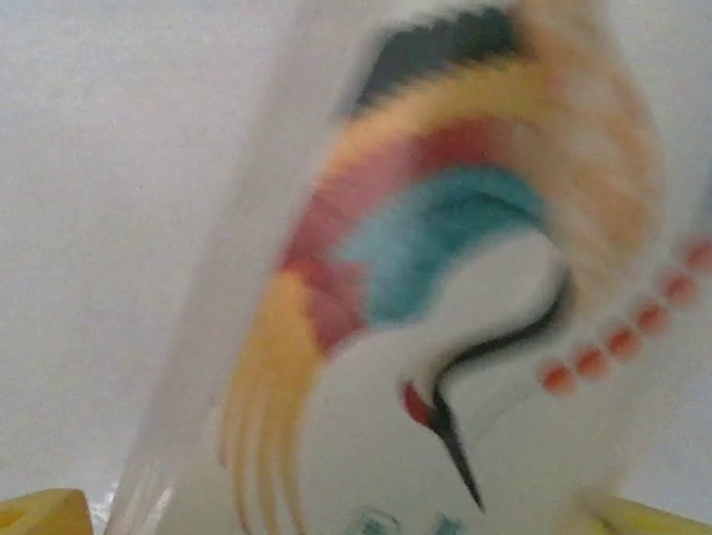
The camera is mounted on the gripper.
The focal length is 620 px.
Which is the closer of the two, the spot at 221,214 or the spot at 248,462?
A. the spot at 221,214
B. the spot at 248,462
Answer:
B
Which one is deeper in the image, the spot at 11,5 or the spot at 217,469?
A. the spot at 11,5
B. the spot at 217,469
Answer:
A
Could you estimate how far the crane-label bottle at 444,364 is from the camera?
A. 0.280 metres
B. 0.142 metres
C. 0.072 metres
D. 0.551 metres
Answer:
C
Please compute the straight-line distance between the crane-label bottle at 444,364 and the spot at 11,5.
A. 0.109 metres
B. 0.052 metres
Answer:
A
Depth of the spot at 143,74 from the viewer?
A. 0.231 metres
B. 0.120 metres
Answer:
B
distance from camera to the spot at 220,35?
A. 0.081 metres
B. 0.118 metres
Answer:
B
